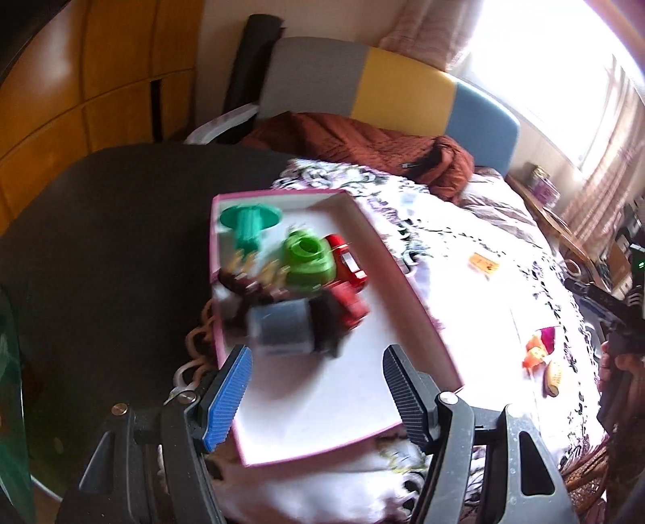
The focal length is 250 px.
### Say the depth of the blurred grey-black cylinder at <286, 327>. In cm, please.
Around 17.7 cm.

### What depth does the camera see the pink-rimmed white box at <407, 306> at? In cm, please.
Around 24.9 cm.

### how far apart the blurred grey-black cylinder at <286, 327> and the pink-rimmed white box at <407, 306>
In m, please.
Around 0.138 m.

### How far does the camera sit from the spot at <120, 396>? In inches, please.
Around 5.8 in.

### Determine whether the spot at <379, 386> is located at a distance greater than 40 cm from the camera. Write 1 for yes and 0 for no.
0

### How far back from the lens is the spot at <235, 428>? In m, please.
Around 0.135 m.

